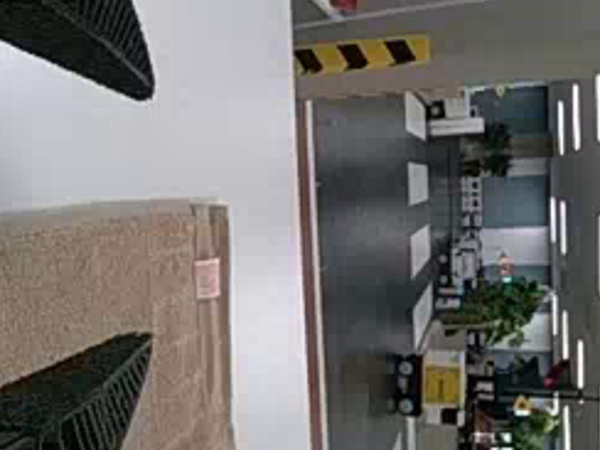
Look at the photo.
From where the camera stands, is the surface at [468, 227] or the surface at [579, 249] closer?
the surface at [579, 249]
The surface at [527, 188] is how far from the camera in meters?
9.48 metres
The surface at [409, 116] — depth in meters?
6.78 metres
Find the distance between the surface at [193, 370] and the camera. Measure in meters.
0.39 metres
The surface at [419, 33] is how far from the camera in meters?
1.99 metres
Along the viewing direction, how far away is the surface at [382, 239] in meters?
5.04 metres
